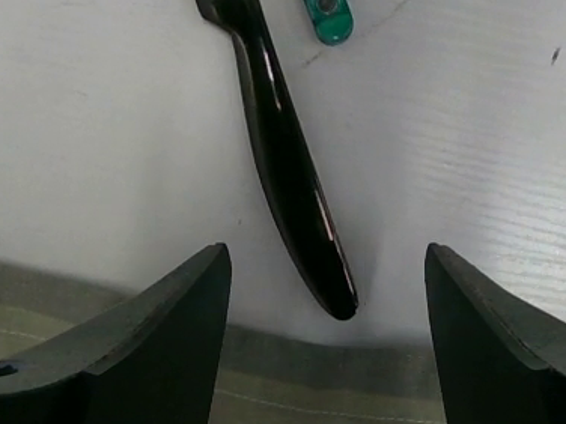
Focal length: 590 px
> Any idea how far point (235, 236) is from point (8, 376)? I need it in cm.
about 11.8 cm
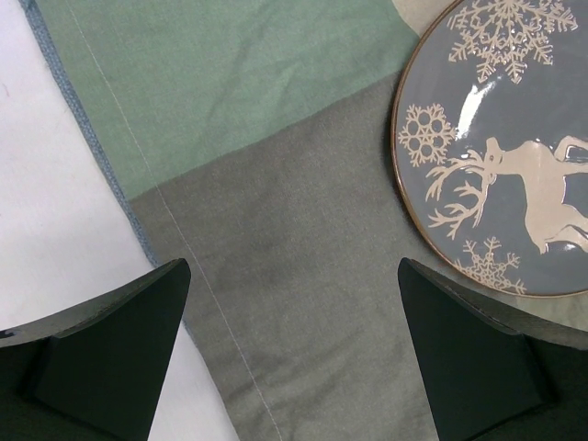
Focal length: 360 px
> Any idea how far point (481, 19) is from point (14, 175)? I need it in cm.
about 31.3 cm
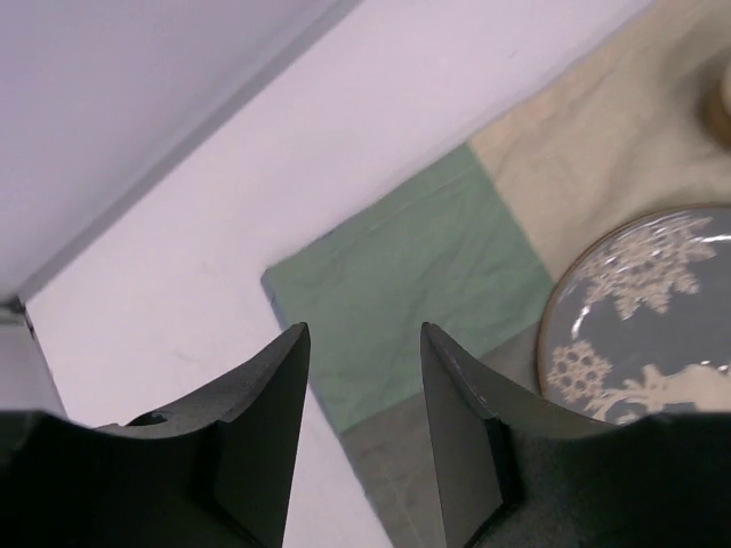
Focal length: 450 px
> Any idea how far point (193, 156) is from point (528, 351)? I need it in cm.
about 37.9 cm
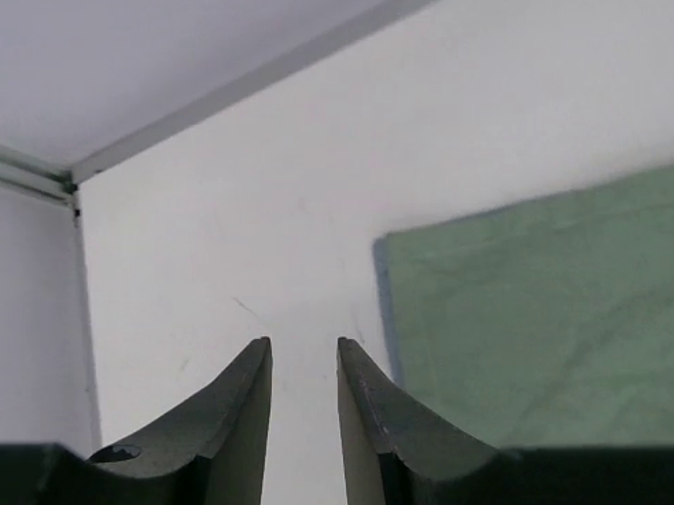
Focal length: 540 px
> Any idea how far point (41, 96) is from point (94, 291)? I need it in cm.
about 18.0 cm
